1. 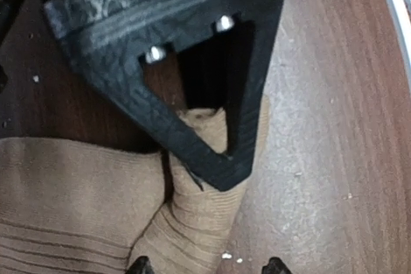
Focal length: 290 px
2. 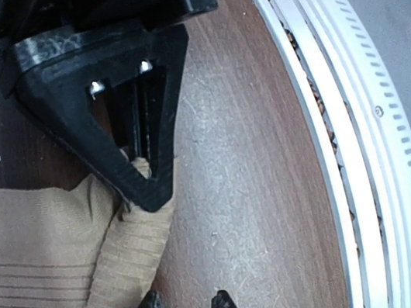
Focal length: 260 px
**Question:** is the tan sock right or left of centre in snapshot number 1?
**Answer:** left

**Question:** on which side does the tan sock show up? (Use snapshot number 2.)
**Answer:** left

